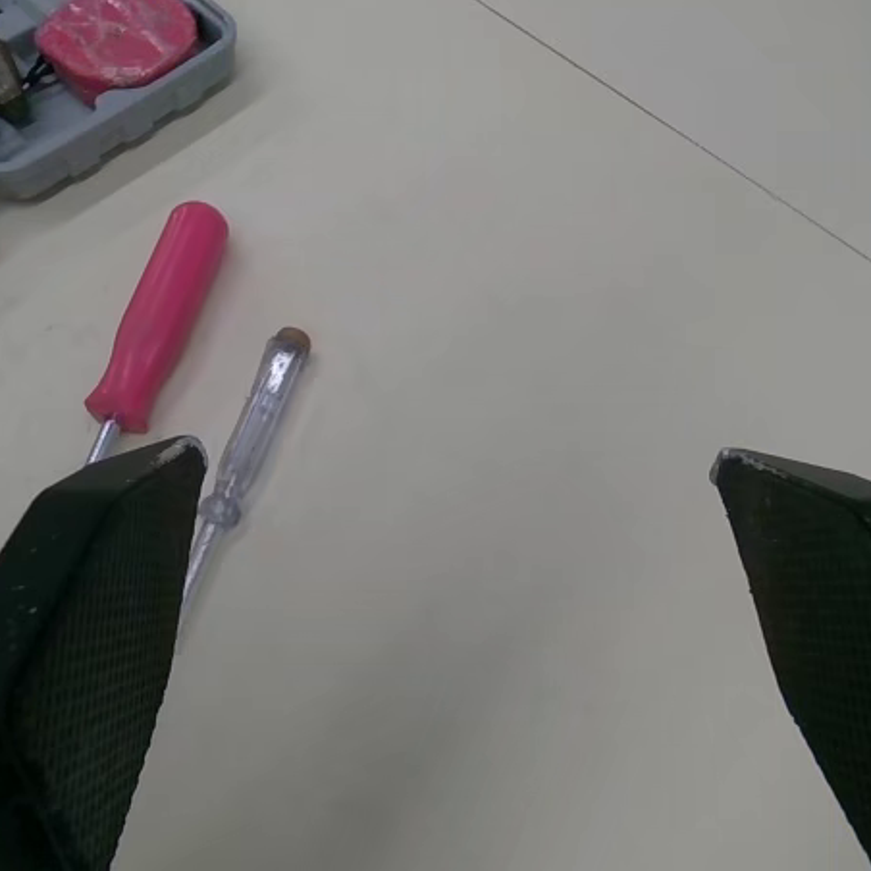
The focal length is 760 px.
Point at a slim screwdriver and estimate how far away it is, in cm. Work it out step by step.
Location: (164, 307)
Opposite edges: (120, 322), (182, 349)
Span in pixels = √((182 - 120)² + (349 - 322)²) = 68 px
Actual span ≈ 2.1 cm
Depth = focal length · actual span / span in pixels = 760 · 2.1 / 68 = 23.5 cm
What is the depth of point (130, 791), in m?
0.075
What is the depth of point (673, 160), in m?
0.316
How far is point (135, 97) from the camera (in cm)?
28.6
